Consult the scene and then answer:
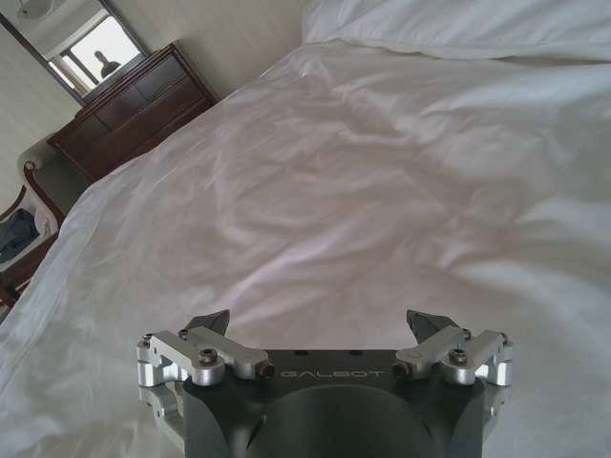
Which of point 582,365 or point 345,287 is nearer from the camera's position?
point 582,365

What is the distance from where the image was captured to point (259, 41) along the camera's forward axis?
3.051 metres

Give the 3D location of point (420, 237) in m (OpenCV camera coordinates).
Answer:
(0.110, 0.005, 0.342)

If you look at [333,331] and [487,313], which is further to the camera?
[333,331]

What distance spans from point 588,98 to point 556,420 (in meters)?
0.304

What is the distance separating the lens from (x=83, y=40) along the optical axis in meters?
2.756

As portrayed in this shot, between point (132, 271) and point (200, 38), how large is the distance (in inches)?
112.83

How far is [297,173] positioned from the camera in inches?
22.48

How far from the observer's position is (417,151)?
0.450 metres

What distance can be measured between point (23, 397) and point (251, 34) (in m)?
3.107

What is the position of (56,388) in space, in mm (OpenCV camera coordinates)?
(-326, 210, 495)

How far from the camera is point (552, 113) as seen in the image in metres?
0.358

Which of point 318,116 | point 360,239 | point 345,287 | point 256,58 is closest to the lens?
point 345,287

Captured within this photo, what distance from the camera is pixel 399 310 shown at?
0.291 metres

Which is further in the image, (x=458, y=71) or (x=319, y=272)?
(x=458, y=71)

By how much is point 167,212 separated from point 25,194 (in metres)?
3.073

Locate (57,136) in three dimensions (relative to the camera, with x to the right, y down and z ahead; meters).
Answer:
(-1.732, -0.679, 2.642)

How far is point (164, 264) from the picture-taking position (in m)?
0.586

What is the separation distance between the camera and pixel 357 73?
0.740 m

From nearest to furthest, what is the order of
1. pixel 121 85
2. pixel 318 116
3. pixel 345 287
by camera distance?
pixel 345 287 < pixel 318 116 < pixel 121 85

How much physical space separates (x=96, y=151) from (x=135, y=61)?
0.775 m

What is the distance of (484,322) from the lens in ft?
0.797

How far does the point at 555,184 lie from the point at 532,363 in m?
0.154
